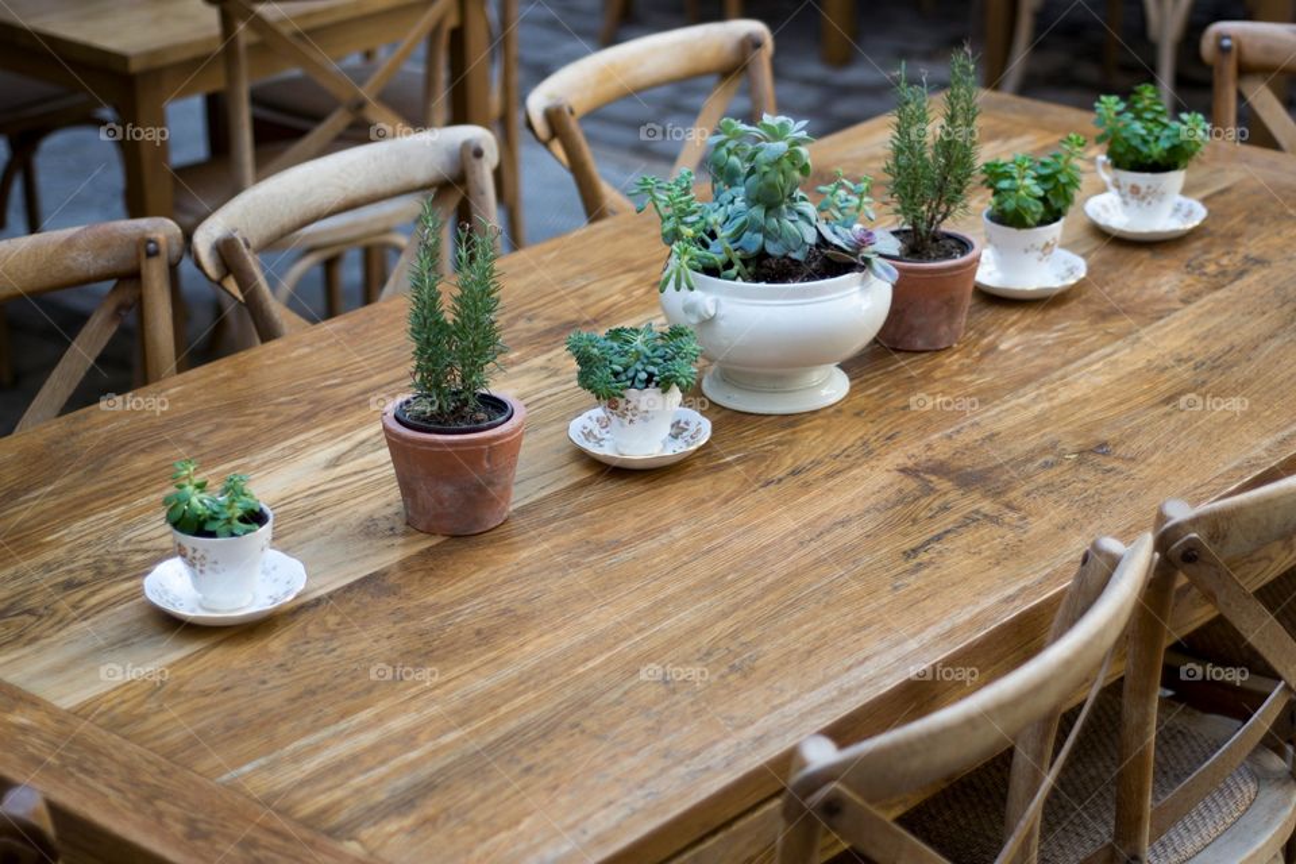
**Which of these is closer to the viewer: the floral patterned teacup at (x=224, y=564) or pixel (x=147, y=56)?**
The floral patterned teacup at (x=224, y=564).

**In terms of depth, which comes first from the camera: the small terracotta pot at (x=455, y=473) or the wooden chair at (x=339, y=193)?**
The small terracotta pot.

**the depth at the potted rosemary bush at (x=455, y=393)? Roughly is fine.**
2.3 m.

